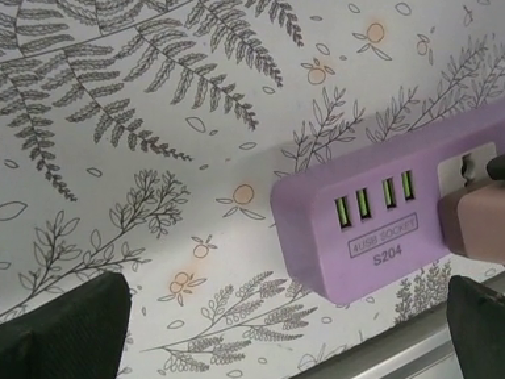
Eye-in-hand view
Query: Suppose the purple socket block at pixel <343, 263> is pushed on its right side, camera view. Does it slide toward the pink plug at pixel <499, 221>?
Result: no
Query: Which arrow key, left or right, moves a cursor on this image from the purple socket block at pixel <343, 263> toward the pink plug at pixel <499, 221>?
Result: right
